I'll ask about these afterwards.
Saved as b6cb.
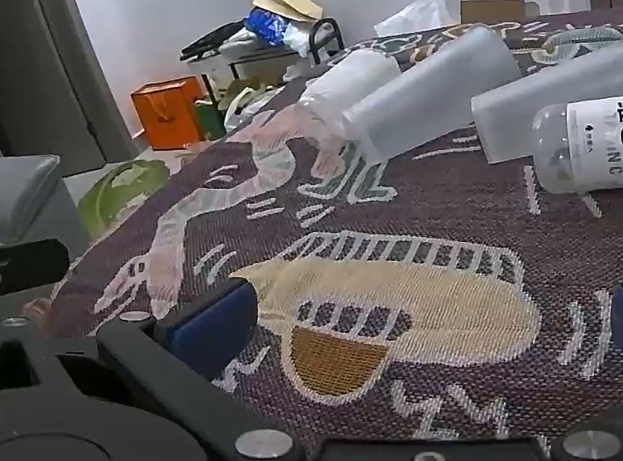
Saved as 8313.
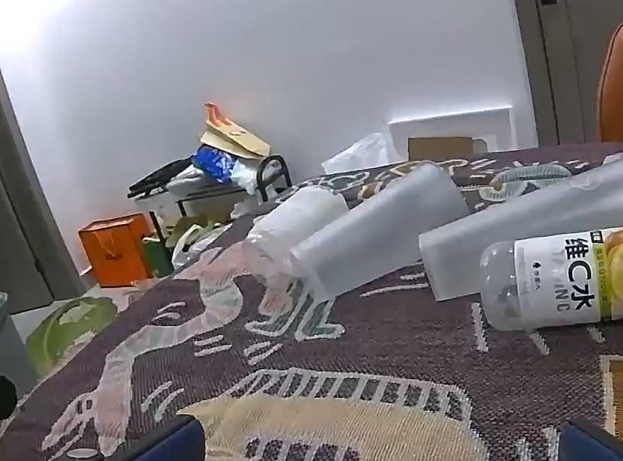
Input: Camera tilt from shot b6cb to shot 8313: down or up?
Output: Up
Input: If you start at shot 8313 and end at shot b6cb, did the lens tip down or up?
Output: Down
